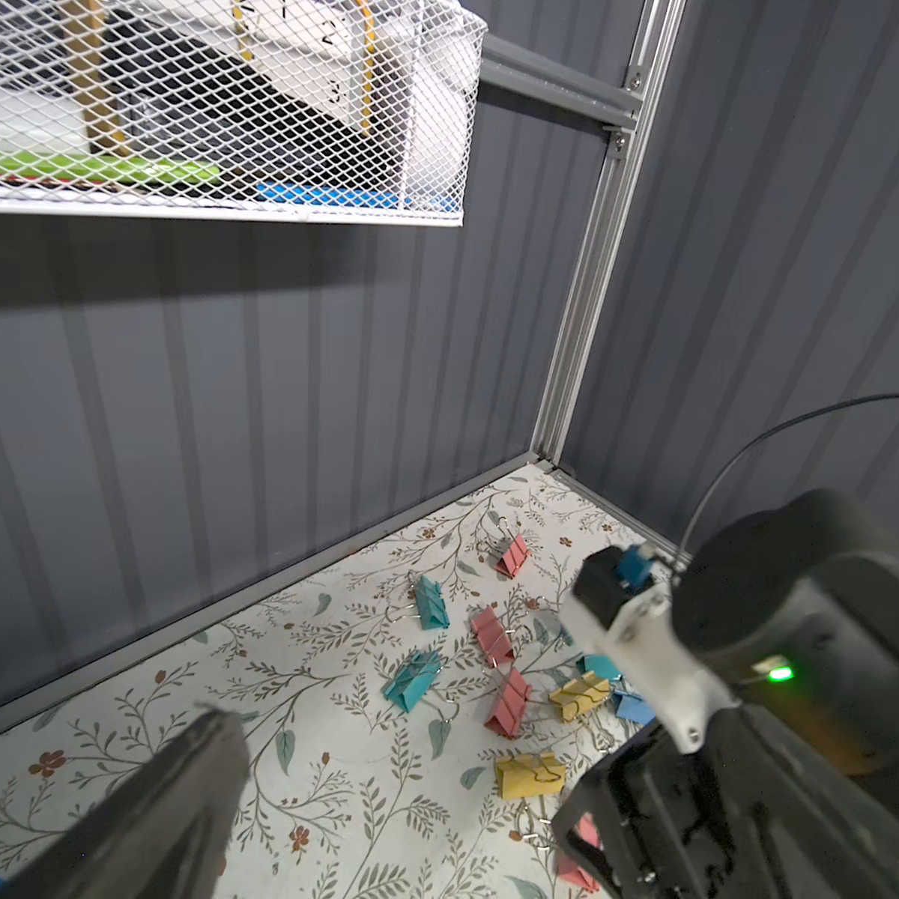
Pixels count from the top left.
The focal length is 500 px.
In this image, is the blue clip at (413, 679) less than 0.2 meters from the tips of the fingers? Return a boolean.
False

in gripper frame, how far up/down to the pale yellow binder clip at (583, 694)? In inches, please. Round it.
12 inches down

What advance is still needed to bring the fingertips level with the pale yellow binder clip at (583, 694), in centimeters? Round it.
About 24 centimeters

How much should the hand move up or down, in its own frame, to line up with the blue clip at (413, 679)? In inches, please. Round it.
11 inches down

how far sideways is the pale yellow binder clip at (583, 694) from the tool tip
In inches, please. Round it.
4 inches right

